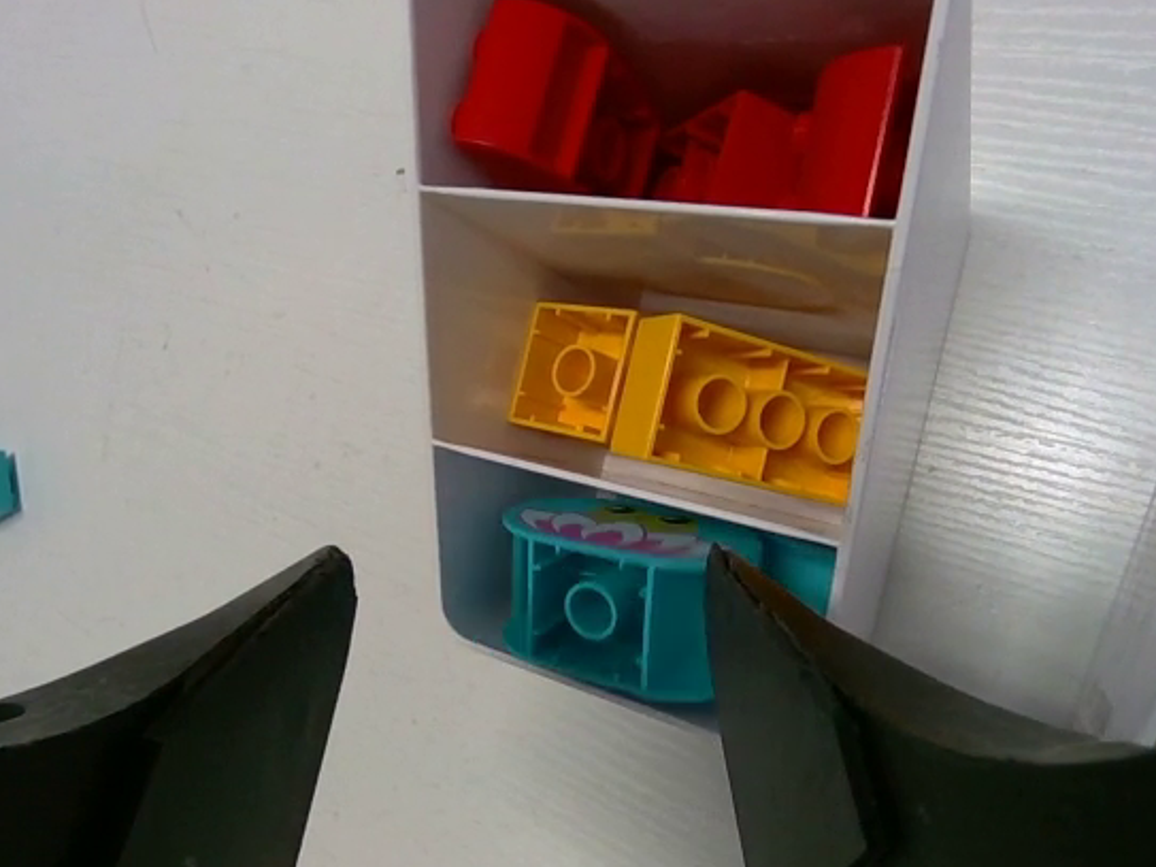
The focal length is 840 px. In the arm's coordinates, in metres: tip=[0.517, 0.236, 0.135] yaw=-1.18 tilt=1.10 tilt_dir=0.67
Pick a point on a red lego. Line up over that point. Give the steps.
Red lego: pixel (554, 113)
Spot straight below the gripper: (613, 575)
Gap right in the picture ≈ 0.001 m
Gap up in the picture ≈ 0.092 m
Picture right, in the arm's axes = (cos(yaw), sin(yaw)) = (cos(-1.18), sin(-1.18)) = (0.381, -0.925)
Picture up, in the arm's axes = (-sin(yaw), cos(yaw)) = (0.925, 0.381)
Move = gap right × picture right + gap up × picture up = 0.001 × (0.381, -0.925) + 0.092 × (0.925, 0.381) = (0.085, 0.034) m
Target = tip + move = (0.517, 0.236) + (0.085, 0.034) = (0.602, 0.270) m
Length of the move = √(0.085² + 0.034²) = 0.092 m
Already lined up (within 0.02 m)? 0.092 ≥ 0.02, so no
